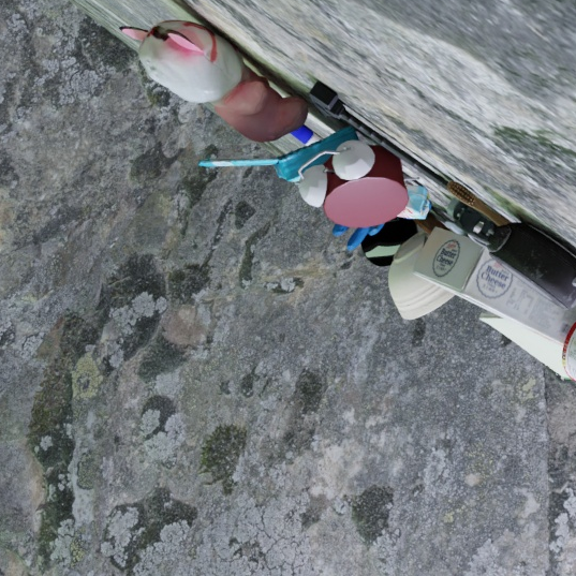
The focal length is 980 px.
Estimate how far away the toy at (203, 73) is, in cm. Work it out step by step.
Endpoints: (123, 26), (291, 133)
Actual size ≈ 23.0 cm
Apparent size = √((291 − 123)² + (133 − 26)²) = 199 px
Distance from the camera = focal length × actual size / apparent size = 980 × 23.0 / 199 = 113.3 cm
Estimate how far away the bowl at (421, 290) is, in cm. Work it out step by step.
Endpoints: (419, 231), (419, 318)
Actual size ≈ 12.3 cm
Apparent size = 318 − 231 = 87 px
Distance from the camera = focal length × actual size / apparent size = 980 × 12.3 / 87 = 138.6 cm
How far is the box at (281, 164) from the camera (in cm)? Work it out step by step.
Endpoints: (202, 167), (356, 131)
Actual size ≈ 18.7 cm
Apparent size = √((356 − 202)² + (167 − 131)²) = 158 px
Distance from the camera = focal length × actual size / apparent size = 980 × 18.7 / 158 = 116.0 cm
